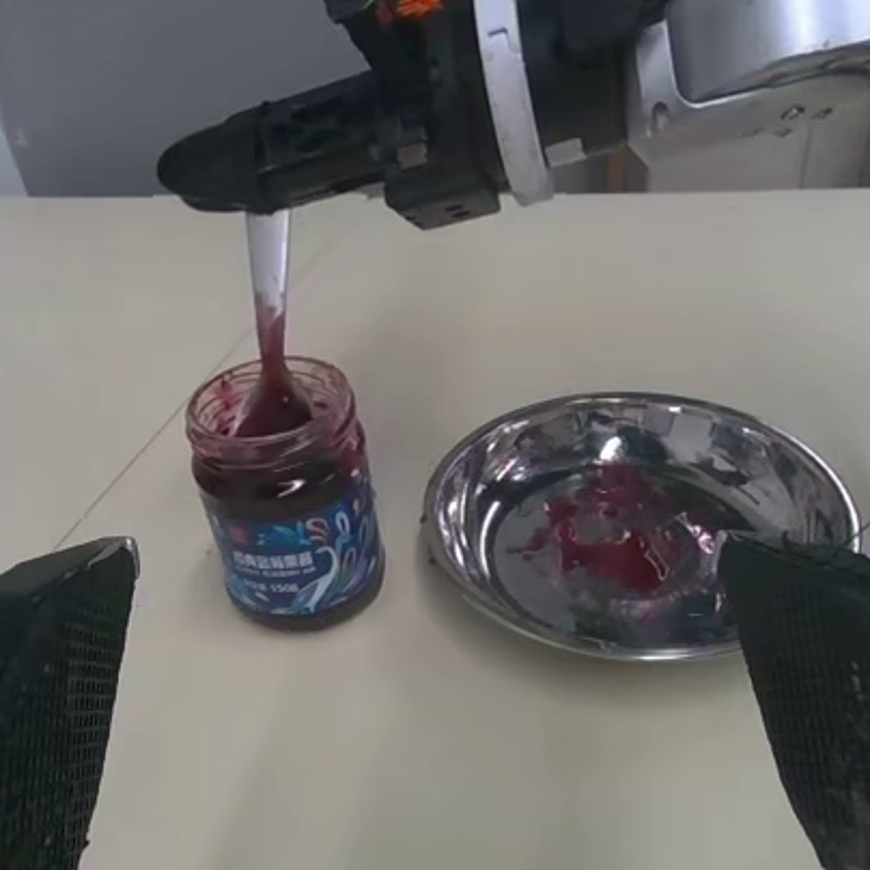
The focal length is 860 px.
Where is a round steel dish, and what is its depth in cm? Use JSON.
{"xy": [582, 511], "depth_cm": 31.8}
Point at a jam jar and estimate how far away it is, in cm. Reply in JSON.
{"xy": [285, 496], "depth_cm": 25.6}
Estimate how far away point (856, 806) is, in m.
0.074
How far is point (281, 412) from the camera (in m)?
0.270
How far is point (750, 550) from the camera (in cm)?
9.5
